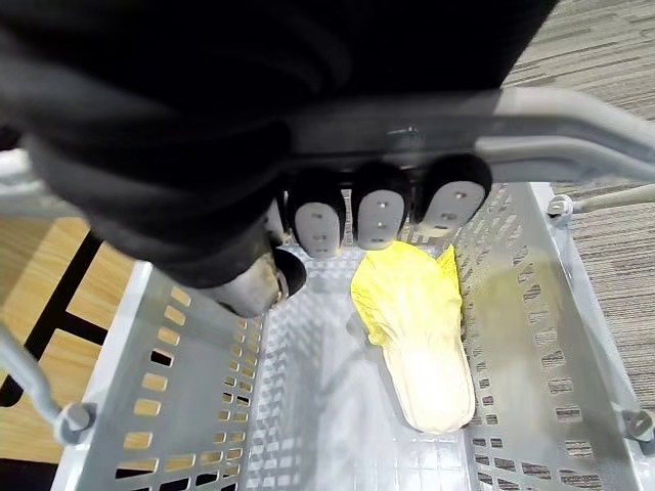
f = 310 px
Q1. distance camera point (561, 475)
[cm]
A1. about 15 cm

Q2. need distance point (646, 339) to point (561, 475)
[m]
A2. about 0.50 m

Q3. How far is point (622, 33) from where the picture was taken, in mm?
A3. about 871 mm

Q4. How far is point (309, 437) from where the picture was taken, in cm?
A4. about 30 cm

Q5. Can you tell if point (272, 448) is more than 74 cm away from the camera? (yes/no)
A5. no

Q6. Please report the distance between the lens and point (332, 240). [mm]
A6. about 90 mm

